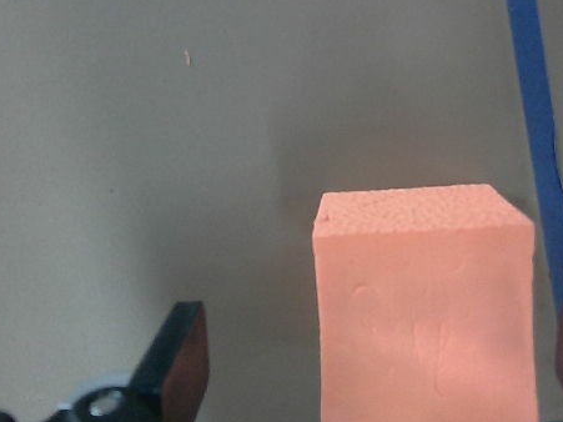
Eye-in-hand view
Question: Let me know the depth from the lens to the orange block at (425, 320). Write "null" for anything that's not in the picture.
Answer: 15 cm

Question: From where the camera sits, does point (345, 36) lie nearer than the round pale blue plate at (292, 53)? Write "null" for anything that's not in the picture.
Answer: null

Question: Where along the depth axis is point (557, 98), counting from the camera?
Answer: 19 cm

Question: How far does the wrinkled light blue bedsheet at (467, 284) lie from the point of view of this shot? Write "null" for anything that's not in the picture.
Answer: null

